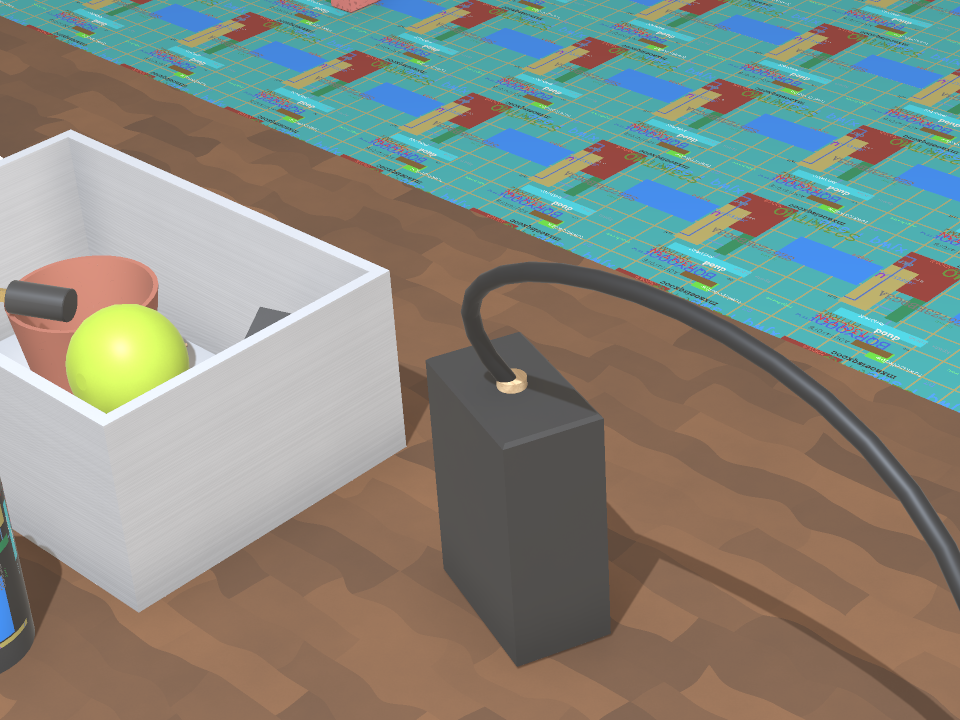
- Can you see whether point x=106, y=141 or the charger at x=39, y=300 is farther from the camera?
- Point x=106, y=141
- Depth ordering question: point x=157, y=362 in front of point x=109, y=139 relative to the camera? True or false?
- True
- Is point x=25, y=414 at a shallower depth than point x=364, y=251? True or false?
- True
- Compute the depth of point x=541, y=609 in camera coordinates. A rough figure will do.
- 101 cm
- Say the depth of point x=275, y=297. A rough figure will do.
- 122 cm
